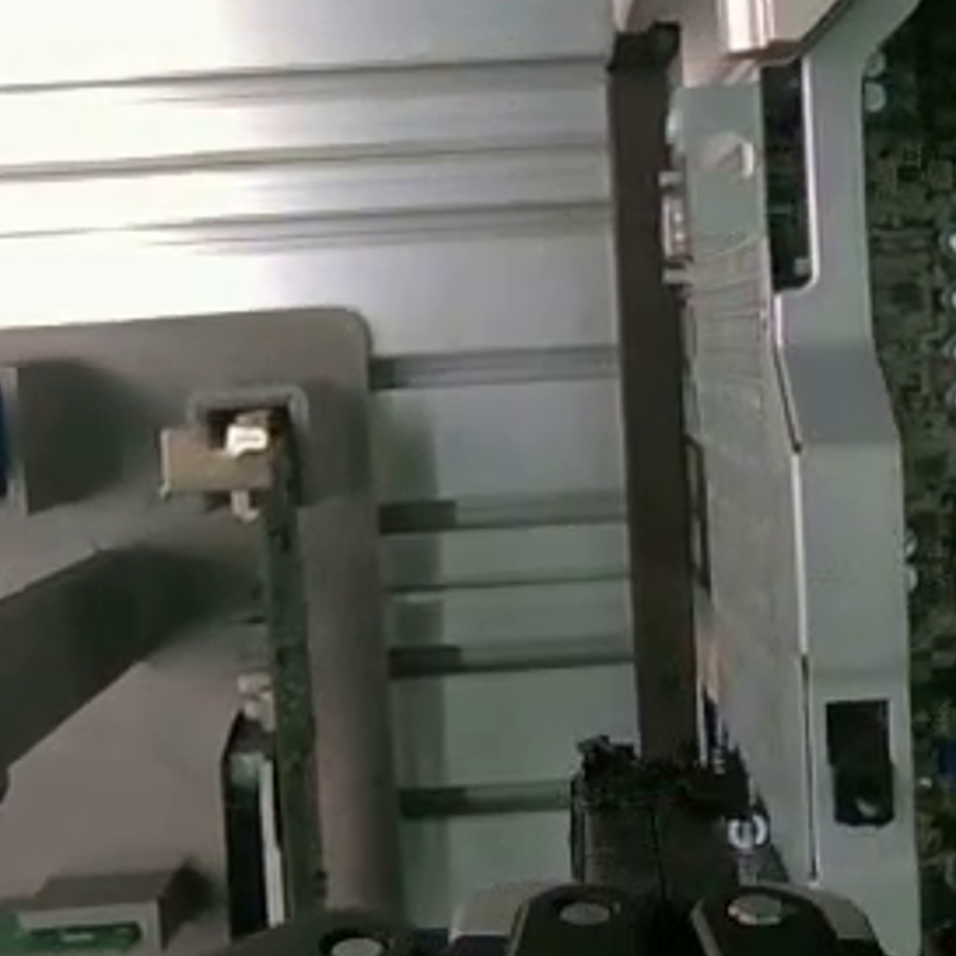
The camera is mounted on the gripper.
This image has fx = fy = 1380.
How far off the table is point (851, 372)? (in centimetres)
15.7
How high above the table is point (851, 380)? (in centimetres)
15.8
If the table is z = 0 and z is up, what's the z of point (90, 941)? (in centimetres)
3.0
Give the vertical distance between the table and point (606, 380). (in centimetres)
0.0
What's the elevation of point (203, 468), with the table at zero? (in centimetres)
12.4
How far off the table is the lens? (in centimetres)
37.7
